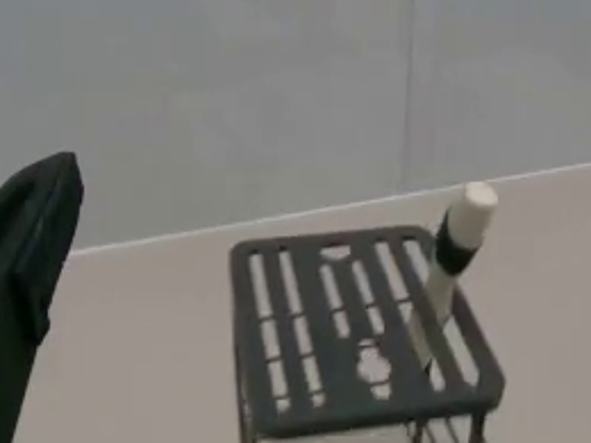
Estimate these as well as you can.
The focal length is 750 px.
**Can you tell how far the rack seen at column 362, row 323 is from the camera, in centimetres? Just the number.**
35.9

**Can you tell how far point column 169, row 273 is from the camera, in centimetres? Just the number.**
81.2

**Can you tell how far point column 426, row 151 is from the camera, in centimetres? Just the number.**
98.8

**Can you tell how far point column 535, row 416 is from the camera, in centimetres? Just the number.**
59.5

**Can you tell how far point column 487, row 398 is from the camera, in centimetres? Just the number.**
32.6

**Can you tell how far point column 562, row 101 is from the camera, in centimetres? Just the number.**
102.7

